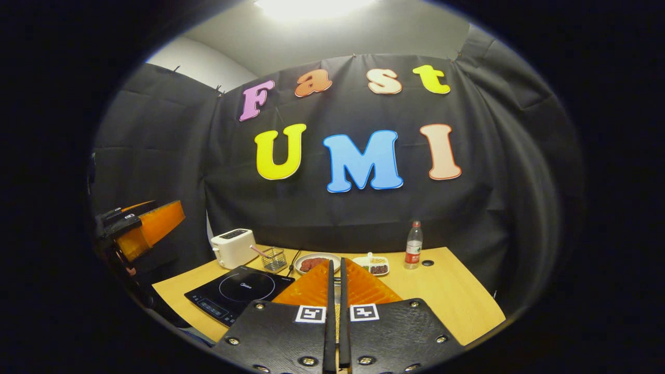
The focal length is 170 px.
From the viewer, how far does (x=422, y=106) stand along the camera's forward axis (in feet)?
2.19

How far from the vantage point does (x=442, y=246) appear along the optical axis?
2.172 feet

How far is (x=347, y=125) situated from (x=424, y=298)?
2.878 ft

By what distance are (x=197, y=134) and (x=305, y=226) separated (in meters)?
1.03

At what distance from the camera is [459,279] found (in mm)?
382

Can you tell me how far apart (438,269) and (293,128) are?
103.1cm

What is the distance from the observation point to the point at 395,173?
0.71m

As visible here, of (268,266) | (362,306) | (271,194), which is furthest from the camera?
(271,194)

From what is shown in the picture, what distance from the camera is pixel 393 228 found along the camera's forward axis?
72.6 centimetres

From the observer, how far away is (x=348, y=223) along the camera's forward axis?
2.553 feet

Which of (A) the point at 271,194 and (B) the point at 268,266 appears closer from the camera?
(B) the point at 268,266

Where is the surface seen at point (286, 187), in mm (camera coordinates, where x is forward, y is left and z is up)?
(853, 245, 17)

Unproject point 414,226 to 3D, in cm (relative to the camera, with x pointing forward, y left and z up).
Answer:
(56.5, -30.4, -15.1)

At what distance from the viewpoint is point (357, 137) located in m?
0.76

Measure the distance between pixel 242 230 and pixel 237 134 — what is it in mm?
678

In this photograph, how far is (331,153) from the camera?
0.79 m

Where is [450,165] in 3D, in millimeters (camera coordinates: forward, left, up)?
(636, -547, 134)

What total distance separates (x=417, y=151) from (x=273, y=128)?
79.8 cm

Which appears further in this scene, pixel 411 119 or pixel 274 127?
pixel 274 127

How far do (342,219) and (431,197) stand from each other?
0.44 m

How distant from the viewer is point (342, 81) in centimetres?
77.8

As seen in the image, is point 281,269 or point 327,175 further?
point 327,175

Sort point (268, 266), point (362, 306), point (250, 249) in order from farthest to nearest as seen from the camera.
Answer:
1. point (250, 249)
2. point (268, 266)
3. point (362, 306)
